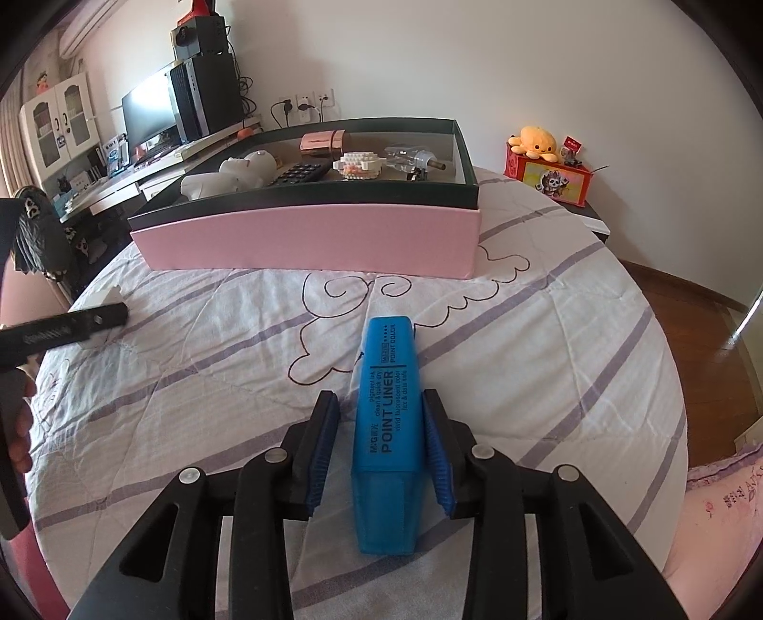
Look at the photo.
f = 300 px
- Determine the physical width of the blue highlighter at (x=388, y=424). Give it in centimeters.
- Just about 2.4 centimeters.
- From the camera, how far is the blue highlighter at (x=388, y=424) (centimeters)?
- It's about 9.8 centimeters away.
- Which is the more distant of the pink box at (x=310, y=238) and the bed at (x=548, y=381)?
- The pink box is further away.
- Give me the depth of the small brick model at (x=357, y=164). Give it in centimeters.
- Roughly 25.1 centimeters from the viewpoint.
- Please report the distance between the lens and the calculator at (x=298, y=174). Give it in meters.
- Depth: 0.257 meters.
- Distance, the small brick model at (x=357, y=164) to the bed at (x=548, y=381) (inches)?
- About 9.6 inches.
